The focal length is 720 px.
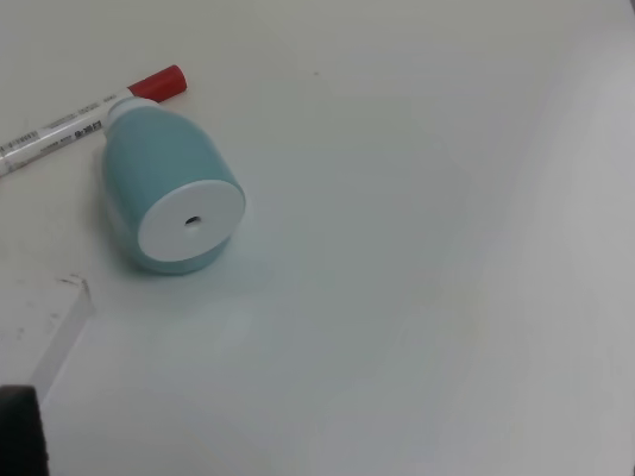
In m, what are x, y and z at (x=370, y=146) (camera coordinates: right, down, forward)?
(0.036, -0.062, 0.497)

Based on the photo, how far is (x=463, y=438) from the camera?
1.217 feet

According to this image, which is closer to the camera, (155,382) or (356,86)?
(155,382)

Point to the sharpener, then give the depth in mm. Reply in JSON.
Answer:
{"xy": [173, 202], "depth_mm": 367}

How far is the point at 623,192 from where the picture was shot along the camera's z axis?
0.476 meters

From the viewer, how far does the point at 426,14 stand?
1.920ft

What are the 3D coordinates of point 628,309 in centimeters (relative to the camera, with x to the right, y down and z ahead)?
(18.2, 4.2, 42.2)

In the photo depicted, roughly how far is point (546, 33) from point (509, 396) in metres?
0.319

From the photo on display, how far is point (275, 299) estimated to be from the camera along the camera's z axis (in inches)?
16.61

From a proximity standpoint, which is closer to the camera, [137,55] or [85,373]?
[85,373]

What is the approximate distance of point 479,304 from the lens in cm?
42.2

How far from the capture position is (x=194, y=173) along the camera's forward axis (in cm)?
36.9

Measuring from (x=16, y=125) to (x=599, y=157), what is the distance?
15.62 inches

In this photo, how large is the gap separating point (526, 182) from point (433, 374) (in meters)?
0.160

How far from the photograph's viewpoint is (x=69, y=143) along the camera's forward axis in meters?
0.486

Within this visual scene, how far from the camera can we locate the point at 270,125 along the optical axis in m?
0.508

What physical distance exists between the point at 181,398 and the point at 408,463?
0.123m
